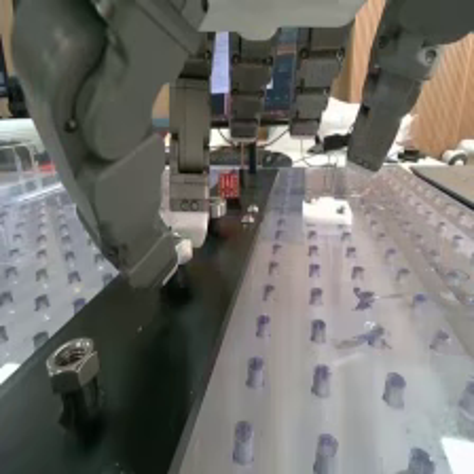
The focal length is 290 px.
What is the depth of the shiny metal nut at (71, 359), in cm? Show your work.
Actual size ≈ 1.3 cm
Edges: (67, 343), (79, 388)
Size in the image = √((79 - 67)² + (388 - 343)²) = 47 px
Depth = focal length · actual size / size in the image = 290 · 1.3 / 47 = 8.0 cm
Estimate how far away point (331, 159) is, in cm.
93.2
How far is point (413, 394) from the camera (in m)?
0.095
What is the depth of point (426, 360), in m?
0.107
